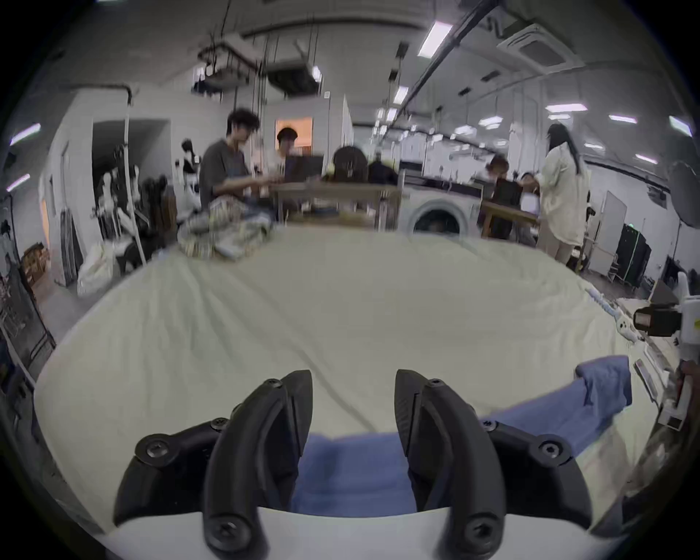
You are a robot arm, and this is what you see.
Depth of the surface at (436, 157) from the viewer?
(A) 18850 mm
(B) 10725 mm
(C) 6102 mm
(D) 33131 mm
C
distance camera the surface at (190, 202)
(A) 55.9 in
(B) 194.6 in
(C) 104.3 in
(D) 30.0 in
C
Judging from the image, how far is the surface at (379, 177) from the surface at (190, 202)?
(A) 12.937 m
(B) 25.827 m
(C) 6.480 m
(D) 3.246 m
D
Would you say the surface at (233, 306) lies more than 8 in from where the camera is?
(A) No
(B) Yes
B
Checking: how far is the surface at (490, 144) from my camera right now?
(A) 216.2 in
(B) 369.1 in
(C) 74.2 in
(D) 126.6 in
A
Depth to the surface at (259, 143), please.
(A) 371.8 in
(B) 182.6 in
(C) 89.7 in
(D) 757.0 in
B
